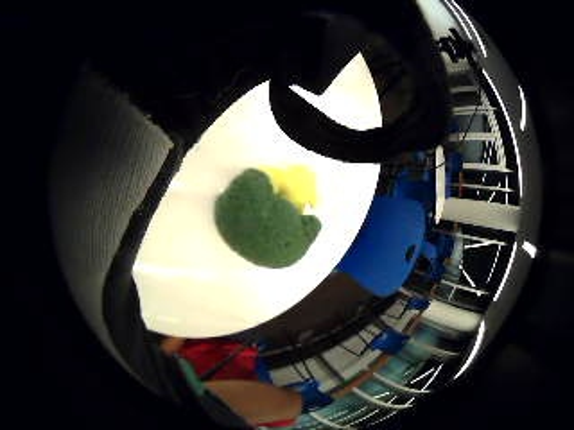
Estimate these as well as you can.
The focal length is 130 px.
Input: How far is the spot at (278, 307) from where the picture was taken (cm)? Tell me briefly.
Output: Relative to the camera, the spot at (278, 307) sits at a depth of 25.1cm.
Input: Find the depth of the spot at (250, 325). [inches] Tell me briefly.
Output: Along the camera's viewing axis, the spot at (250, 325) is 8.9in out.
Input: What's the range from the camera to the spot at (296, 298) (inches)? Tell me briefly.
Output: The depth of the spot at (296, 298) is 10.6in.
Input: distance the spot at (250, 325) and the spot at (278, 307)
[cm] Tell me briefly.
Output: From the spot at (250, 325) to the spot at (278, 307) it is 7.8cm.
